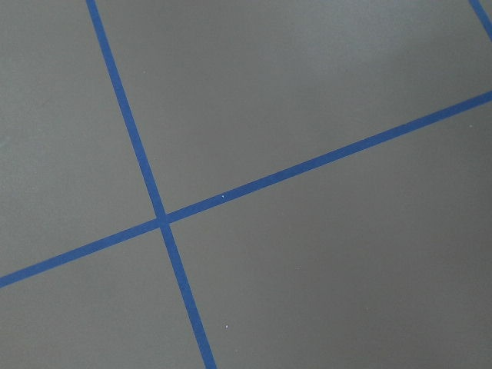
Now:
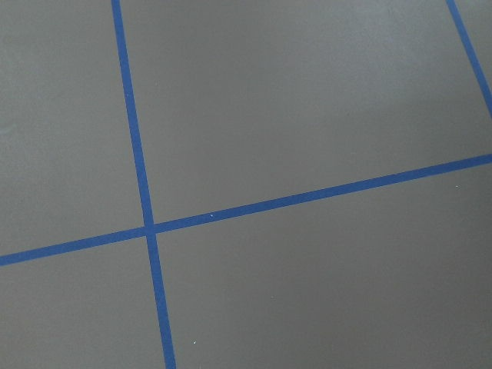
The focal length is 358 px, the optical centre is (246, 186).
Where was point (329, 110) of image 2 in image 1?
[326, 69]
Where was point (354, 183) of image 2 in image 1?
[363, 140]
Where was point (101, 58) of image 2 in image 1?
[84, 54]
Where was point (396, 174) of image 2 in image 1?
[406, 123]
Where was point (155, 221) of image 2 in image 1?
[167, 211]
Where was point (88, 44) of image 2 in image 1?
[69, 43]
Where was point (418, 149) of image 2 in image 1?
[425, 94]
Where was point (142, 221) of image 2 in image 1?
[153, 213]
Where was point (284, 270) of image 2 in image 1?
[305, 240]
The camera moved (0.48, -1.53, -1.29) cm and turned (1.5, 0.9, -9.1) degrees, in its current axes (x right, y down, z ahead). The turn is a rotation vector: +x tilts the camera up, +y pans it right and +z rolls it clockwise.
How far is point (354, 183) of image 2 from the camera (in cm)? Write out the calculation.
In image 1: (363, 140)
Lens distortion: small
With the camera's turn undone = (363, 140) rotated by (-1.5, -0.9, 9.1) degrees = (362, 168)
Shift in y = 168 - 183 = -15 px
Pixels from centre = 168 - 186 = -18 px
Depth = (focal length * move down - pixels from centre * move ahead) / shift = (358 * (-1.53) - (-18) * (-1.29)) / (-15) = (-547.74 - 23.22) / (-15) = -570.96 / (-15) = 38.1 cm
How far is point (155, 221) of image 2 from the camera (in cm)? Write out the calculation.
In image 1: (167, 211)
Lens distortion: small
With the camera's turn undone = (167, 211) rotated by (-1.5, -0.9, 9.1) degrees = (157, 207)
Shift in y = 207 - 221 = -14 px
Pixels from centre = 207 - 186 = 21 px
Depth = (focal length * move down - pixels from centre * move ahead) / shift = (358 * (-1.53) - 21 * (-1.29)) / (-14) = (-547.74 - (-27.09)) / (-14) = -520.65 / (-14) = 37.2 cm
